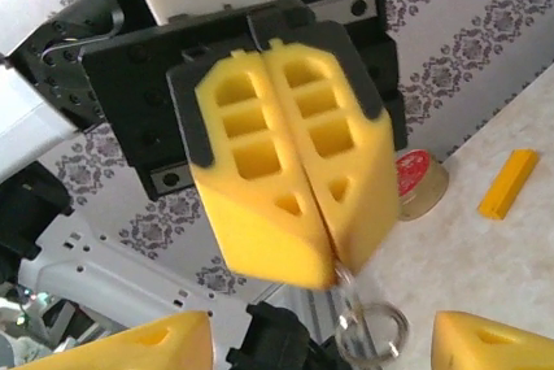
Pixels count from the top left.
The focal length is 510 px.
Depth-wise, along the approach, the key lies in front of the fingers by 0.019 metres.
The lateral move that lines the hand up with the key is 0.006 metres right.
